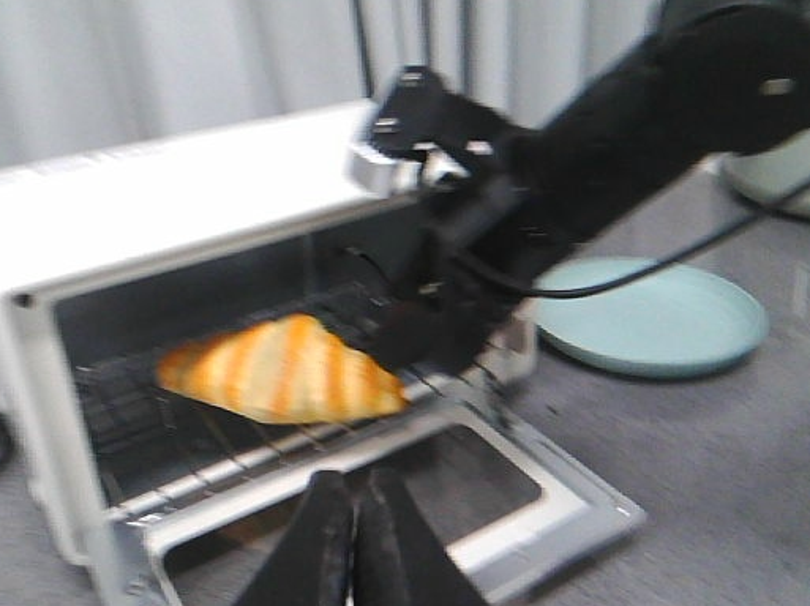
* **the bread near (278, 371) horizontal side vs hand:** Left.
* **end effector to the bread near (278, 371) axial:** 12.3 inches.
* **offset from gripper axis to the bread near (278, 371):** Left by 1.6 inches, then down by 4.8 inches.
